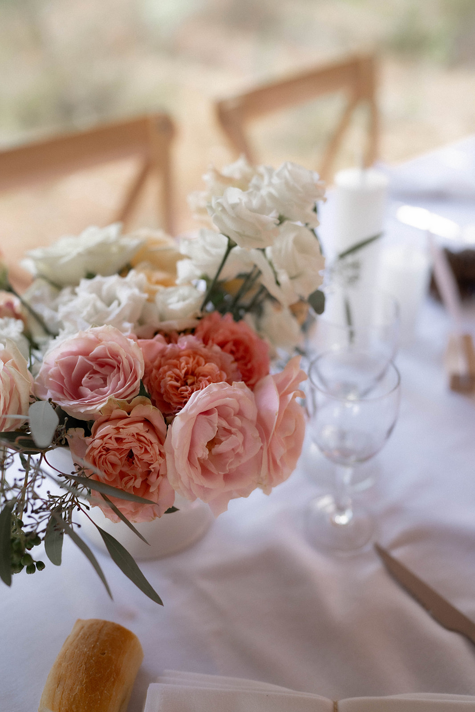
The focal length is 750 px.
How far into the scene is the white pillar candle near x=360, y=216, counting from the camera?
About 88 centimetres from the camera.
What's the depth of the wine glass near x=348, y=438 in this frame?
The wine glass near x=348, y=438 sits about 67 centimetres away.
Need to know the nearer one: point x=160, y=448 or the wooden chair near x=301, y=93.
I'd say point x=160, y=448.
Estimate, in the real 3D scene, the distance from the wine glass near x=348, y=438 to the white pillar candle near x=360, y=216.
Looks like 32 centimetres.
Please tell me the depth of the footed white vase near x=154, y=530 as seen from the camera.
The footed white vase near x=154, y=530 sits about 63 centimetres away.
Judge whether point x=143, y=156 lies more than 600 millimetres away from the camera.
yes
